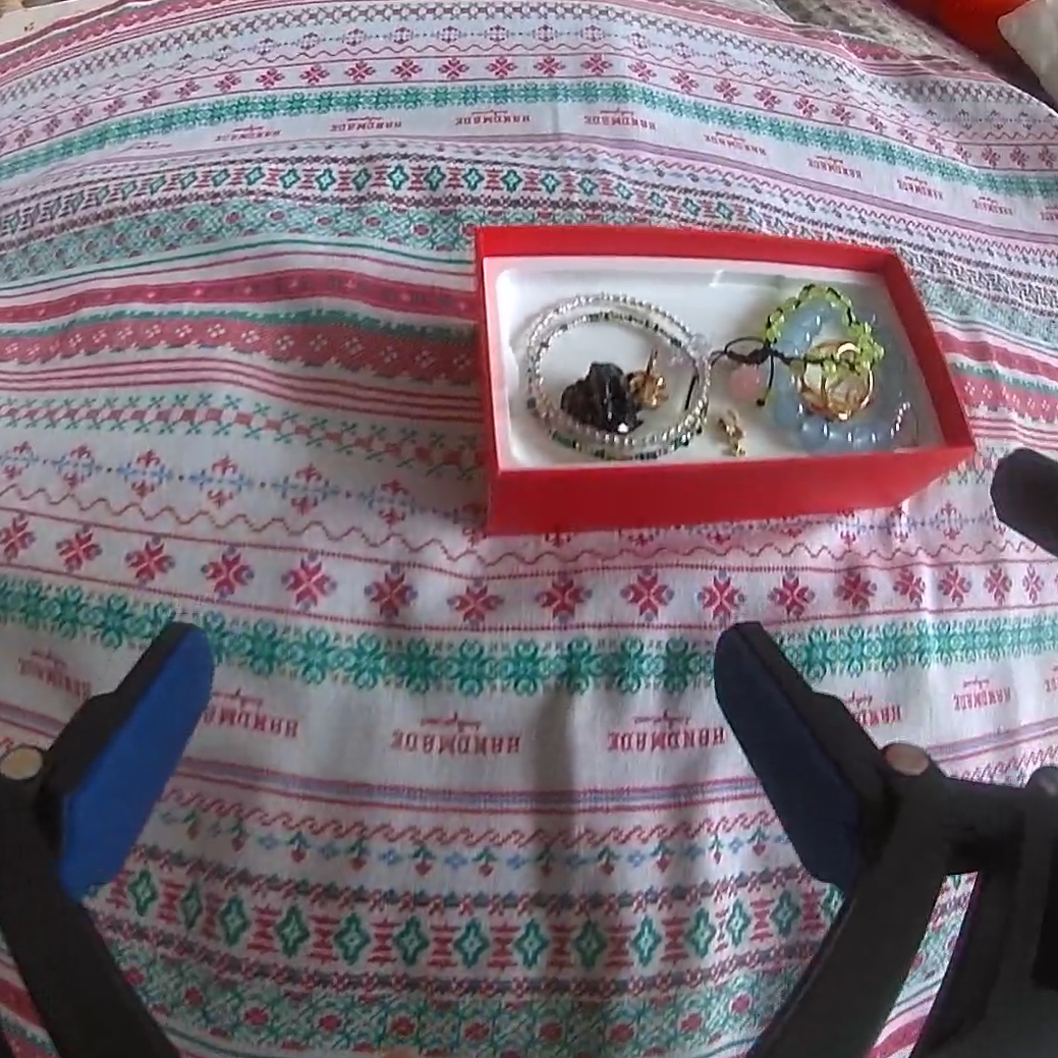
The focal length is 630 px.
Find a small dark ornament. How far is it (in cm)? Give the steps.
Pixel: (601, 401)
Endpoints: (582, 379), (633, 430)
Apparent size = sqrt((633 - 582)**2 + (430 - 379)**2) = 72 px
Physical size ~ 2.3 cm
Depth = focal length * physical size / apparent size = 630 * 2.3 / 72 = 20.1 cm
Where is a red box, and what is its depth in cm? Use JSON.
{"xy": [573, 493], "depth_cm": 18.6}
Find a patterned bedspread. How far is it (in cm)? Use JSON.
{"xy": [143, 355], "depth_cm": 23.5}
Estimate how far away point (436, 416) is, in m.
0.242
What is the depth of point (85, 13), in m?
0.348
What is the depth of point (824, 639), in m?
0.192
